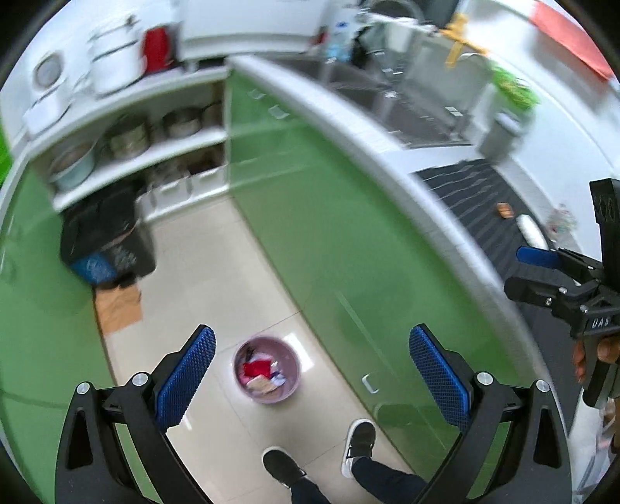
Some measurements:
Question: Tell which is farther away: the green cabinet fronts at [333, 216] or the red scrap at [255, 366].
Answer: the red scrap

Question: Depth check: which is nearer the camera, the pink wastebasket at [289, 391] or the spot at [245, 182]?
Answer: the pink wastebasket at [289, 391]

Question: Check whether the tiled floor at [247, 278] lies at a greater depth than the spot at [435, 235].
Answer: yep

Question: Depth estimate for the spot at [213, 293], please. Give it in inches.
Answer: approximately 39.5 inches

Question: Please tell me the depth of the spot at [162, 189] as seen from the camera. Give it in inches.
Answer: approximately 37.6 inches

